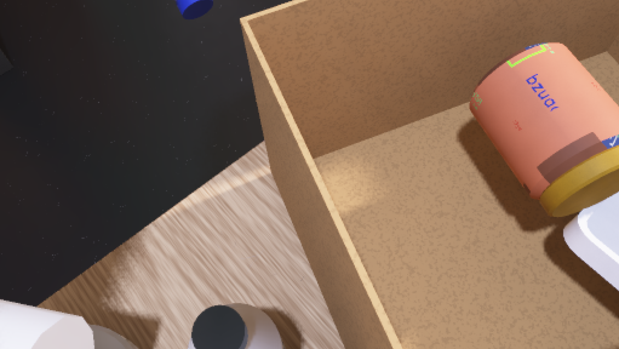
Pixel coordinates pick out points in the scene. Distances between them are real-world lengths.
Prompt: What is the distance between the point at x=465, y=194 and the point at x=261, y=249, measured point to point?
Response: 8.2 in

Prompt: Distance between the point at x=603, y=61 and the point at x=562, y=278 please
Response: 10.3 in

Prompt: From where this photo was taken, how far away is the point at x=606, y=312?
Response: 18.4 in

